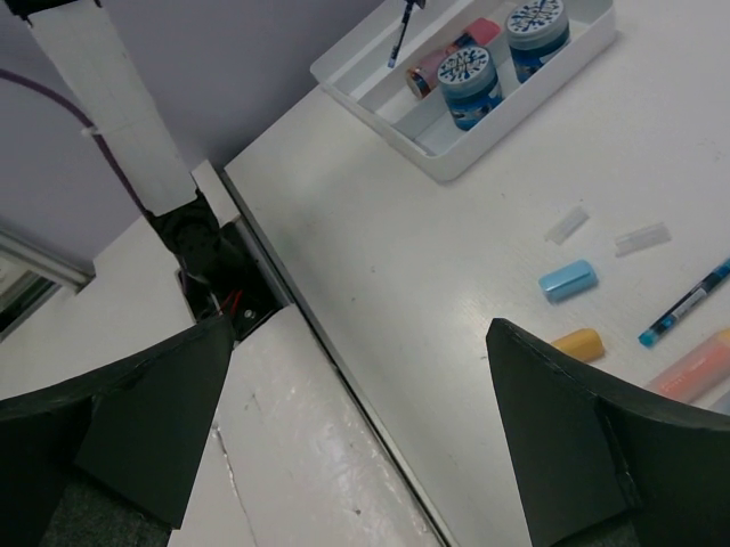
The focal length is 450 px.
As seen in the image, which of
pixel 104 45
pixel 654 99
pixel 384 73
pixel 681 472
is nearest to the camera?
pixel 681 472

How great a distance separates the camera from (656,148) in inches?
16.39

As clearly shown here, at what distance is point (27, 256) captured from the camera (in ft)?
2.291

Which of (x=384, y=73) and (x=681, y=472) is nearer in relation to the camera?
(x=681, y=472)

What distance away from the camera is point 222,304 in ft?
1.845

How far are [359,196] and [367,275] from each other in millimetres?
121

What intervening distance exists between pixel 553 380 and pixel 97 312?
773mm

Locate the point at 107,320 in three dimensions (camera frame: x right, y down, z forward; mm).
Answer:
(-408, 77, 678)

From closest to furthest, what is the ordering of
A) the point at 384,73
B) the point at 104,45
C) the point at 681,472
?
the point at 681,472
the point at 104,45
the point at 384,73

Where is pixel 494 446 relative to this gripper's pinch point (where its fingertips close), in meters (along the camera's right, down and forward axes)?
(0.101, 0.121, 0.206)

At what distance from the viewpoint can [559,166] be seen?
0.455m

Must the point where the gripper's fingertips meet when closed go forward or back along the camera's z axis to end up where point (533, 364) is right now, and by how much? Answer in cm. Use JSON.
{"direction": "back", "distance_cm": 4.3}

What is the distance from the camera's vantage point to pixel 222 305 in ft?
1.842

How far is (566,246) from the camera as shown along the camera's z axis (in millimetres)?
410

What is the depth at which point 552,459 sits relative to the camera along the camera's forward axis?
0.095 m

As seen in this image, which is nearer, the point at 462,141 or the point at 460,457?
the point at 460,457

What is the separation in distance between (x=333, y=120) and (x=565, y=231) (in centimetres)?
40.1

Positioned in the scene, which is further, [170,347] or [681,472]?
[170,347]

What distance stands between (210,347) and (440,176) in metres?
0.415

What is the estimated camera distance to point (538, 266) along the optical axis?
413 mm

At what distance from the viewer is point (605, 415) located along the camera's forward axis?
0.240ft

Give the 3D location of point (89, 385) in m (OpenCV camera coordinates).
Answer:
(-0.055, 0.022, 0.086)

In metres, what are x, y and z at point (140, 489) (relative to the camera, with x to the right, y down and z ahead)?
(-0.049, 0.046, 0.093)

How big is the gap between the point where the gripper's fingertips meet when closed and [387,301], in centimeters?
32.2

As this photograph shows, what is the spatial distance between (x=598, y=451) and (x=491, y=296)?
35.1 cm

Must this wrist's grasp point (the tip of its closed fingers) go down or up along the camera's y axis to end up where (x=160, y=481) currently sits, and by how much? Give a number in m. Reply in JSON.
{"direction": "down", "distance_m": 0.029}

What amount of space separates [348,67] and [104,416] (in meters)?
0.736
